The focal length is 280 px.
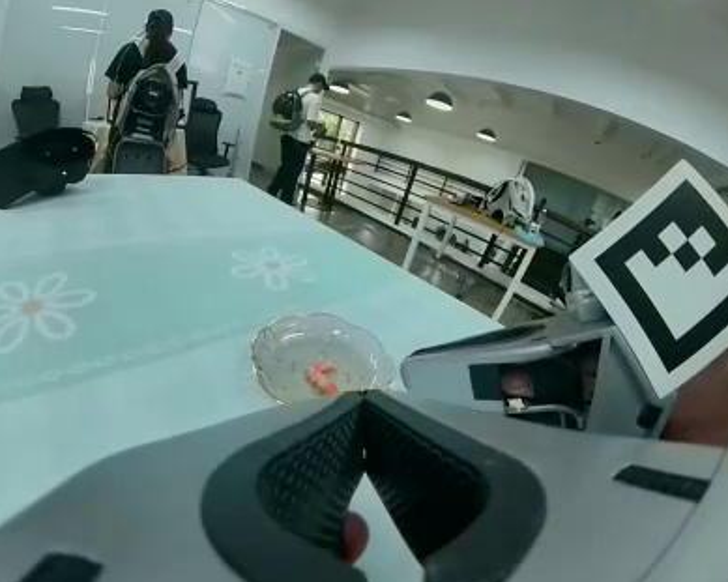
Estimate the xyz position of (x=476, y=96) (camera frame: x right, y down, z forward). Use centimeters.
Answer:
(177.0, -296.4, 360.0)

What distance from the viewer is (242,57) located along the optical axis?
8.611ft

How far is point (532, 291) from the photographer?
2920 mm

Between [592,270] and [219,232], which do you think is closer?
[592,270]

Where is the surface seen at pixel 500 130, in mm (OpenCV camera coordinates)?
(2111, -2406, 3654)

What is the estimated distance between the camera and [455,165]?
430.9 cm

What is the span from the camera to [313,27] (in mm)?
2986

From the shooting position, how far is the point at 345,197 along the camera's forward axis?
422.0 cm

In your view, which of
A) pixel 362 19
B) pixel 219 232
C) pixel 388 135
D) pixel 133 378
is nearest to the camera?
pixel 133 378

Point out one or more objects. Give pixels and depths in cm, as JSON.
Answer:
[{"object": "plate", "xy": [281, 341], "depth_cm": 32.3}]

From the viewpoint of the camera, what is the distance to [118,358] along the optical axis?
0.234 meters

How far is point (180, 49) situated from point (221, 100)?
78.3 centimetres

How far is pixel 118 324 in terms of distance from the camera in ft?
0.872

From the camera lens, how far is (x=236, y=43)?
2.476m

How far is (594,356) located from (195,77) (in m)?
3.910

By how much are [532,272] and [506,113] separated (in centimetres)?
242.9

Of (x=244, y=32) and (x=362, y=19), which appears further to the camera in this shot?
(x=362, y=19)

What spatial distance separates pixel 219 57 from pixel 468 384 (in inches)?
158.12
